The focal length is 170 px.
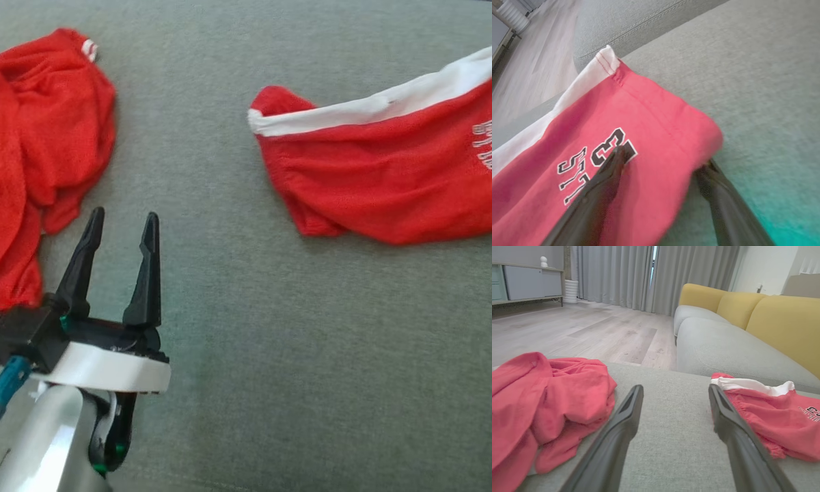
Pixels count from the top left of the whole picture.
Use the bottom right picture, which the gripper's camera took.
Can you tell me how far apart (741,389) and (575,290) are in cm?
325.5

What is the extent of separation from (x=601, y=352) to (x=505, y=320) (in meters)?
1.117

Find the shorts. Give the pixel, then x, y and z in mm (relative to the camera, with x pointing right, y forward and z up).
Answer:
(791, 423), at (194, 213, -79)

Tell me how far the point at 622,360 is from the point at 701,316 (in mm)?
919

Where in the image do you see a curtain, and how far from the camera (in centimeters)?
[678,277], 323.3 centimeters

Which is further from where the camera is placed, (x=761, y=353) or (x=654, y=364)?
(x=654, y=364)

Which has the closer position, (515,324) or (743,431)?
(743,431)

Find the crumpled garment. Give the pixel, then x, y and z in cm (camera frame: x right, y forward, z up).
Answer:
(524, 400), at (-12.1, 16.4, -2.9)

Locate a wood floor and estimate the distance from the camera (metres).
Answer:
[558,335], 1.558 metres

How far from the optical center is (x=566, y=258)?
2684 millimetres

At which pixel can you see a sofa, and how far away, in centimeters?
[815,331], 72.9 centimeters

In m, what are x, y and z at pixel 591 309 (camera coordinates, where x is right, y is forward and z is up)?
(-1.016, 2.818, 0.948)

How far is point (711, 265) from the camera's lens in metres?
3.075

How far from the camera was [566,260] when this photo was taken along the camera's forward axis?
2692mm

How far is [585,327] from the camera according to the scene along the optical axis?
1.889 m

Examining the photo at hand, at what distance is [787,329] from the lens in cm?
92.5

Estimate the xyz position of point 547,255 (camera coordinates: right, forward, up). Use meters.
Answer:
(-1.573, 2.592, 1.644)

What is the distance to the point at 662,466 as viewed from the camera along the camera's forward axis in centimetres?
17.4

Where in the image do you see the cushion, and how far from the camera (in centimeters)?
(675, 444), 20.0 centimeters

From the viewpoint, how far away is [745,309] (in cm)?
153.5

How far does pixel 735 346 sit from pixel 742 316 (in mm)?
1048

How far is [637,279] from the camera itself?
3.322 m
